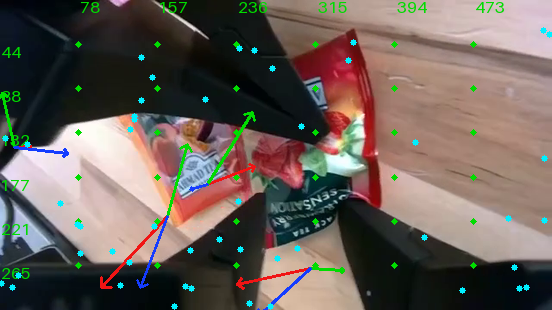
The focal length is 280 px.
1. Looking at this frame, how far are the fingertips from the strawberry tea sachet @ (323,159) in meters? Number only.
0.02
